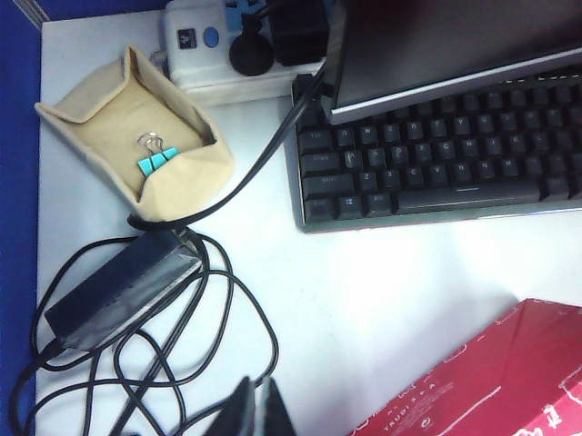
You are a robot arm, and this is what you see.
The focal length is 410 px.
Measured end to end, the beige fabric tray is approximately 15.6 cm.
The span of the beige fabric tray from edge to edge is 9.0 cm.
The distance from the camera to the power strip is 36.5 cm.
